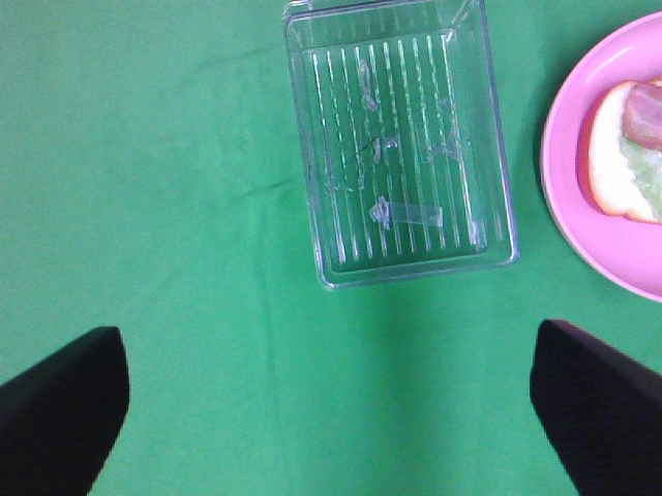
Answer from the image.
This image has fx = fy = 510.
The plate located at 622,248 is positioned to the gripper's right.
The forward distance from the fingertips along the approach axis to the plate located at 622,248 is 24.0cm.
